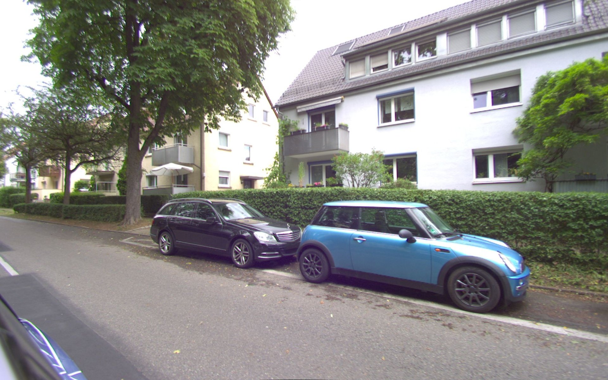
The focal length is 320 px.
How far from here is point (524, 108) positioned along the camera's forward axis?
12032mm

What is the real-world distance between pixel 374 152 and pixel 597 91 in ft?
24.4

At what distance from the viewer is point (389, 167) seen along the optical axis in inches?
523

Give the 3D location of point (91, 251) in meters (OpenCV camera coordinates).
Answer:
(-5.93, 1.74, 8.99)

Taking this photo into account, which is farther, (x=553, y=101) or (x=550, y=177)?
(x=550, y=177)

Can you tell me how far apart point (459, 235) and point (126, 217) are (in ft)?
47.9

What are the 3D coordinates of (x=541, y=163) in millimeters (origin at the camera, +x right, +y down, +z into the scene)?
(7954, -811, 10355)

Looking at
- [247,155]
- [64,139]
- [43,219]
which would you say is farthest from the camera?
[247,155]

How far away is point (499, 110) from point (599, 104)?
3.41 m

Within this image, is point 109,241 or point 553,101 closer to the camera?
point 553,101

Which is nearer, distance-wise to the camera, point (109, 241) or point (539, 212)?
point (539, 212)

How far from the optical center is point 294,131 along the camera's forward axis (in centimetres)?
1685

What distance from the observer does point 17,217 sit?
2447 centimetres

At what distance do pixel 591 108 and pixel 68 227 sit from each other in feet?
76.6

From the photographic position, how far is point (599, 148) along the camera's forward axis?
1082 centimetres

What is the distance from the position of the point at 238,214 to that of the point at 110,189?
2885cm

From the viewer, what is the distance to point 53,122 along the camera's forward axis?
19.4 m

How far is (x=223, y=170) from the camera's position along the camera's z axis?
2436 cm

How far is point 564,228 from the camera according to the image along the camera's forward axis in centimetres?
605

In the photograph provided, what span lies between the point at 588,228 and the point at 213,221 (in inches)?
285

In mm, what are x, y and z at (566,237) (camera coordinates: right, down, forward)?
(4901, 867, 5802)

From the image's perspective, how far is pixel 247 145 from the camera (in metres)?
26.7

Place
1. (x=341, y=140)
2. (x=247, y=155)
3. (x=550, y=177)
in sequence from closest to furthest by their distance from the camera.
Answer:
(x=550, y=177), (x=341, y=140), (x=247, y=155)
